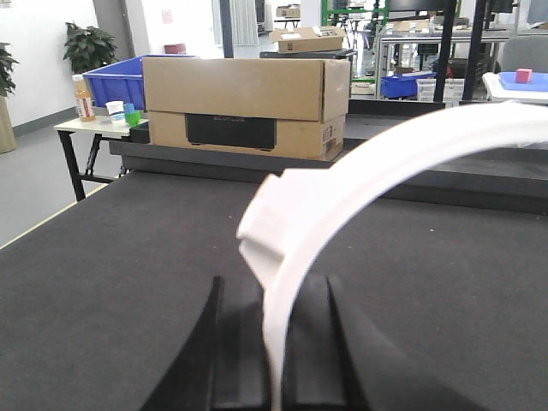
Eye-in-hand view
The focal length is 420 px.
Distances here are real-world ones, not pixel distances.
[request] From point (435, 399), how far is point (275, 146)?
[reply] Just about 0.937 m.
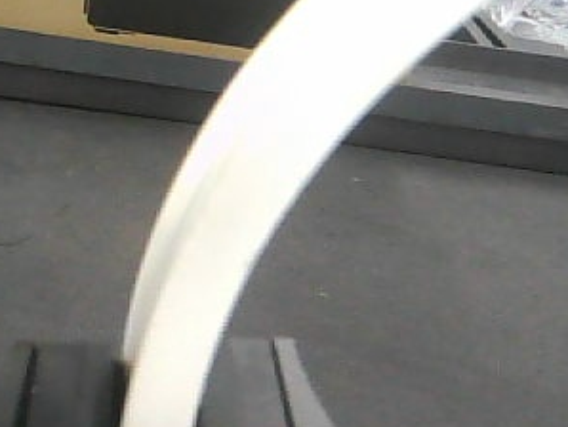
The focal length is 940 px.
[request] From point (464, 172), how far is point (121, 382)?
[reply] Just about 0.946 m.
